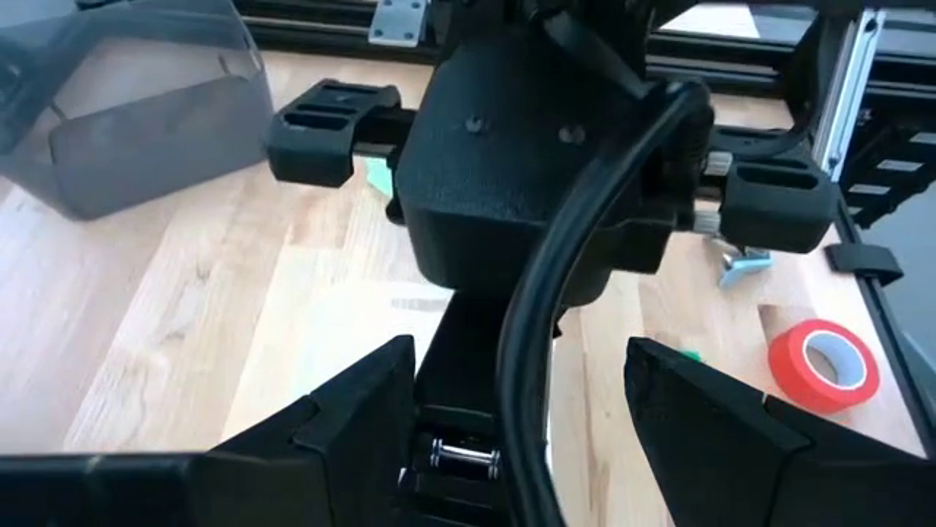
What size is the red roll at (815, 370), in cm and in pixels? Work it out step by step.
True size ≈ 6.3 cm
Endpoints: (781, 388), (865, 346)
Apparent size = √((865 - 781)² + (388 - 346)²) = 94 px
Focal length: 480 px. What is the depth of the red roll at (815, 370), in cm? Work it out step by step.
Depth = focal length · true size / apparent size = 480 · 6.3 / 94 = 32.2 cm
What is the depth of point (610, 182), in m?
0.09
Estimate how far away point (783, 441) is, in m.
0.06
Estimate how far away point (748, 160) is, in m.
0.14
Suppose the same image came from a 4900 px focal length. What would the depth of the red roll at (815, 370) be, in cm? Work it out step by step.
Depth = focal length · true size / apparent size = 4900 · 6.3 / 94 = 328.4 cm
